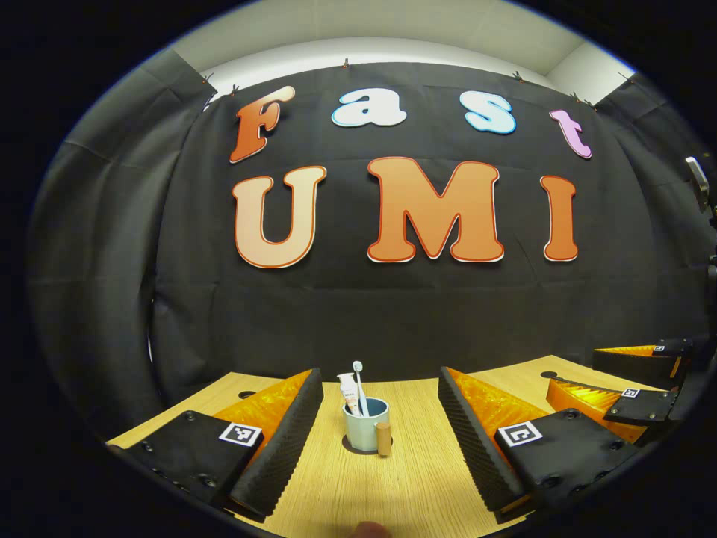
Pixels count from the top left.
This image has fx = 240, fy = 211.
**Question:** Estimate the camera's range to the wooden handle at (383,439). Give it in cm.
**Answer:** about 30.8 cm

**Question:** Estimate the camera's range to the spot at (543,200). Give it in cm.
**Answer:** about 58.3 cm

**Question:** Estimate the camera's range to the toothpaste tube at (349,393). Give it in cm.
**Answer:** about 37.3 cm

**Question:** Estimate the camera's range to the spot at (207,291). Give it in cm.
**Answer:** about 69.1 cm

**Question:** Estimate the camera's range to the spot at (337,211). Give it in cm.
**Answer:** about 65.4 cm

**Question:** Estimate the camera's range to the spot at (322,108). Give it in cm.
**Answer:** about 64.9 cm

